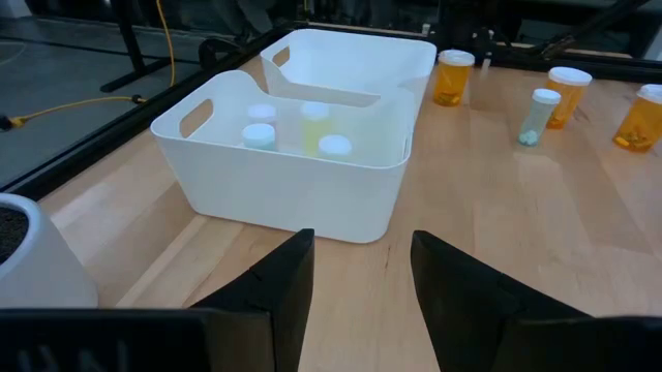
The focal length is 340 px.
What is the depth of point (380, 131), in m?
0.331
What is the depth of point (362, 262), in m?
0.254
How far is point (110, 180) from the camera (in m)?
0.322
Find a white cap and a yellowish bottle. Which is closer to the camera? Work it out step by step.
White cap: at (566, 75), depth ≈ 39.9 cm
Yellowish bottle: at (316, 112), depth ≈ 31.3 cm
Comparison: 31.3 < 39.9
Closer: yellowish bottle
